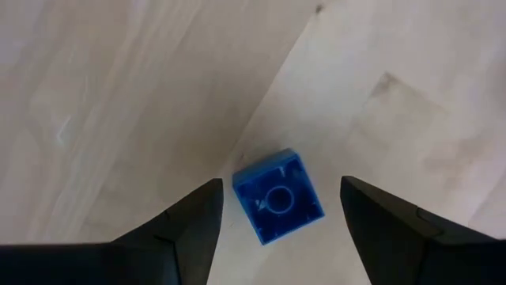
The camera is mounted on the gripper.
Estimate the straight-line distance from the gripper tips to the small blue square block at column 274, row 191.
0.4 centimetres.
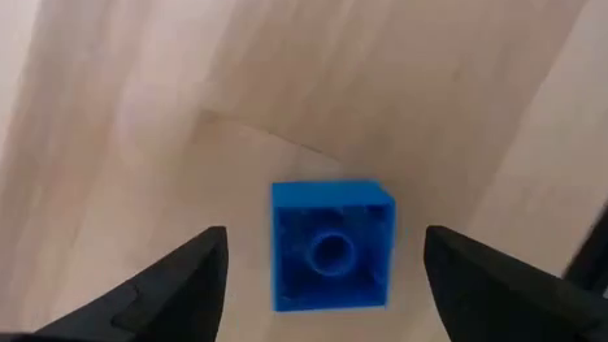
Estimate the straight-line distance from the gripper tips to the small blue square plastic brick at column 334, row 216.
1.0 centimetres.
